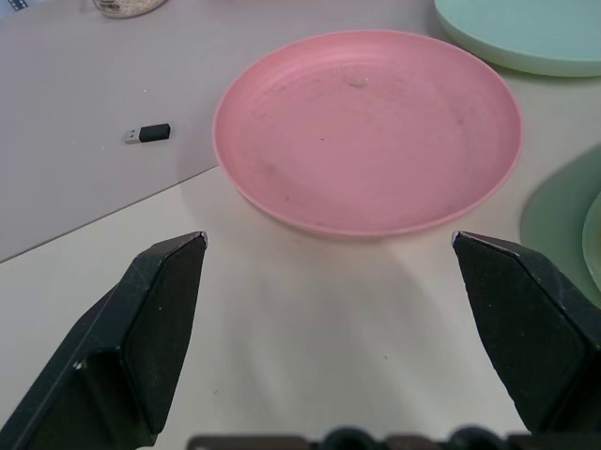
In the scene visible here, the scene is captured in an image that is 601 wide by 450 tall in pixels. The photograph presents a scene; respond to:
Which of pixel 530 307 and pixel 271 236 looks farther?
pixel 271 236

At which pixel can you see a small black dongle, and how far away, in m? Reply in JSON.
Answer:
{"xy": [151, 133], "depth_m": 0.290}

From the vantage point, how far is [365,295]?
195 mm

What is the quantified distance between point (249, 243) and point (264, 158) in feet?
0.204

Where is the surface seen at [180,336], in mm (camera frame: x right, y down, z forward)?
(-27, 25, 83)

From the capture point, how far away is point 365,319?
0.615 ft

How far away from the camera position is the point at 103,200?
0.263 m

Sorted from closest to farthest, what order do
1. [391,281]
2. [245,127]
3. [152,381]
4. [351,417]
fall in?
[152,381] → [351,417] → [391,281] → [245,127]

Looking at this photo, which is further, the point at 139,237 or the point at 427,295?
the point at 139,237

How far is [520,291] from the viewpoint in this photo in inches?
2.94

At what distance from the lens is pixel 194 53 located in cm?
36.0

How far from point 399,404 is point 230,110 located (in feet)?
0.700

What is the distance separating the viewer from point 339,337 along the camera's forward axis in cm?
18.4

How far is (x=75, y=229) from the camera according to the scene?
0.251 m

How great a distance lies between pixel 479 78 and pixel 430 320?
0.176m

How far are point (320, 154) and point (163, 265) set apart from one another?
0.623ft

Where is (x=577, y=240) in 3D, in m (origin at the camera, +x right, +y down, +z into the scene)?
(0.145, 0.007, 0.192)

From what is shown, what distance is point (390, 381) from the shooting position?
0.169 metres
